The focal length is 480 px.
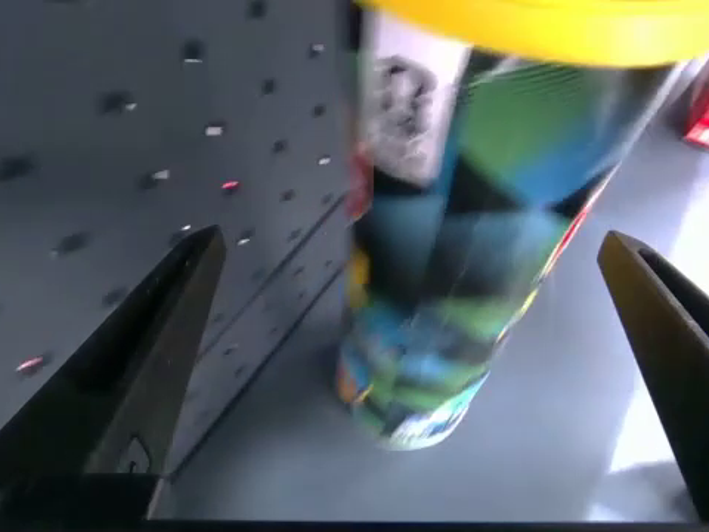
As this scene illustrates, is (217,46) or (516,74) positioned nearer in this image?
(516,74)

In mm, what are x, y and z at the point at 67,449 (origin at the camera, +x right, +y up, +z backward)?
(-41, -26, -69)

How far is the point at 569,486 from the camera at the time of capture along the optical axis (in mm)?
210

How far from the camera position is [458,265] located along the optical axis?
111 mm

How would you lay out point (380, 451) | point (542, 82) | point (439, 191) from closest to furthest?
point (542, 82) < point (439, 191) < point (380, 451)

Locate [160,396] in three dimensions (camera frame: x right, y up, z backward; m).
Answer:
(-0.036, -0.024, -0.091)

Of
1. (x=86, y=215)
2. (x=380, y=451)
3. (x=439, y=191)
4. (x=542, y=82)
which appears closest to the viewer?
(x=542, y=82)

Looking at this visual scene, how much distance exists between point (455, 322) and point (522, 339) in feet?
0.461

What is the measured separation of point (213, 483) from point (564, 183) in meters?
0.183

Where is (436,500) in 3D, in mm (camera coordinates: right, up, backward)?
(35, -100, -203)

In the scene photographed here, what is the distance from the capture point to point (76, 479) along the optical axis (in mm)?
64

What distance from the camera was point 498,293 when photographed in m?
0.119

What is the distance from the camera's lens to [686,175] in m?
0.346

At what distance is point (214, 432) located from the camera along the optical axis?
21.4 cm

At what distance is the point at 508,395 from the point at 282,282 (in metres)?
0.123

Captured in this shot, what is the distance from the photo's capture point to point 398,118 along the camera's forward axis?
91 millimetres

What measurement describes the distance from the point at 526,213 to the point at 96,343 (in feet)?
0.280

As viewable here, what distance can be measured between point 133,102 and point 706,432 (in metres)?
0.143

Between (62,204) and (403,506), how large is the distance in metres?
0.169

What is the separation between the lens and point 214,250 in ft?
0.409

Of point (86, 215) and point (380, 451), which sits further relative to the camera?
point (380, 451)

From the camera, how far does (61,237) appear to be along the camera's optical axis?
4.92 inches

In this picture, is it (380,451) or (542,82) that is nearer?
(542,82)
